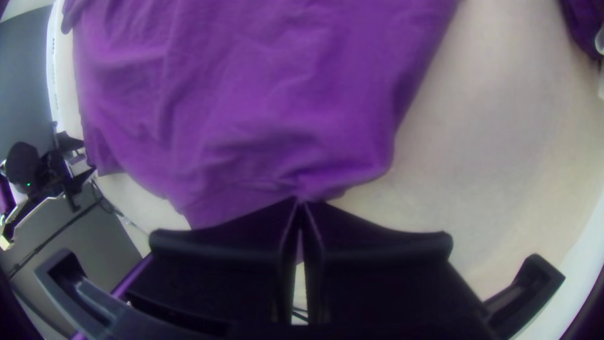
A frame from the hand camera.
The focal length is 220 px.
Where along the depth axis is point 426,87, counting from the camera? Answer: 0.098 meters
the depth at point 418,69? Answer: 0.087 meters
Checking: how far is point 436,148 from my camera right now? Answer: 0.107 meters
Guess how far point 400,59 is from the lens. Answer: 0.085 meters
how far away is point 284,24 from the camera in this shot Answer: 0.098 meters
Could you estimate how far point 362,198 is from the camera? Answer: 0.134 meters
